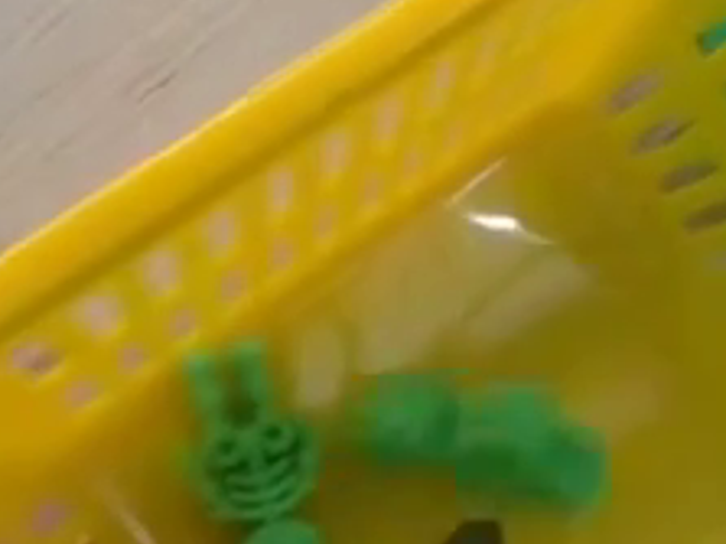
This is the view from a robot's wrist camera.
how far apart point (x=353, y=509) and point (x=571, y=291)
Answer in cm. 4.4
Point (x=353, y=509): less than 30 cm from camera? yes
What's the camera's distance to point (x=447, y=454)? Answer in cm. 14.2
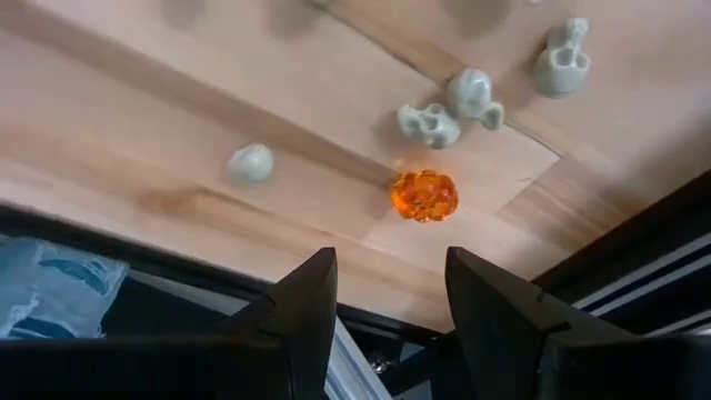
how far apart the orange pumpkin trinket located at (x=423, y=195) and point (x=457, y=297)
Answer in cm. 3.9
The orange pumpkin trinket located at (x=423, y=195): less than 7.2 cm from camera? no
What's the camera's distance to point (x=446, y=137)? Answer in cm. 10.5
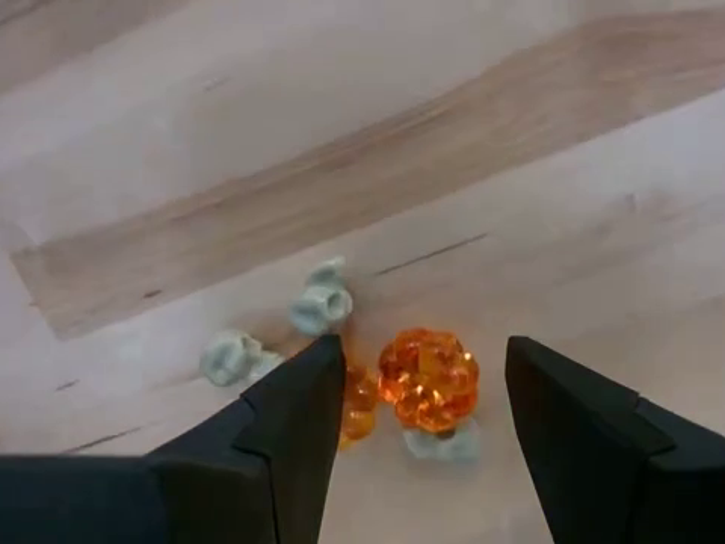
how far apart point (x=251, y=257) and the faceted translucent orange bead located at (x=428, y=377)
Answer in cm. 4.7
Point (x=573, y=89): less than 17 cm from camera? yes
What's the camera's distance to point (x=328, y=324)? Answer in cm. 11.1
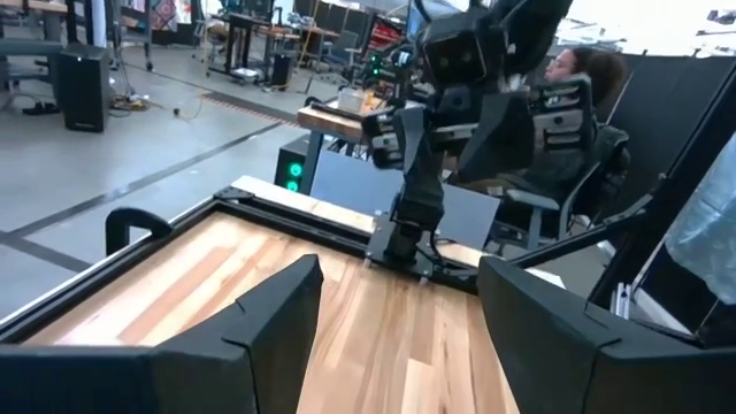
how far apart point (x=296, y=360) and point (x=84, y=32)
Answer in cm. 490.7
Point (x=296, y=360): less than 16 cm from camera? yes
What's the camera's distance to point (x=682, y=206)? Answer in cm. 55.8
